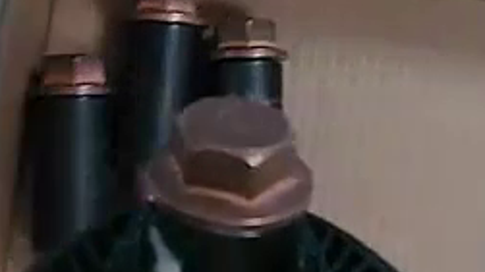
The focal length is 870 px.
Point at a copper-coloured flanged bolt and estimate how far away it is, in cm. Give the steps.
Pixel: (232, 174)
Opposite edges: (172, 135), (309, 203)
Apparent span = √((309 − 172)² + (203 − 135)²) = 153 px
Real span ≈ 2.0 cm
Depth = focal length × real span ÷ apparent span = 870 × 2.0 ÷ 153 = 11.4 cm
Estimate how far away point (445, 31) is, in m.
0.225
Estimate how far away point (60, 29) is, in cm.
21.3
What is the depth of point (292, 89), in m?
0.219
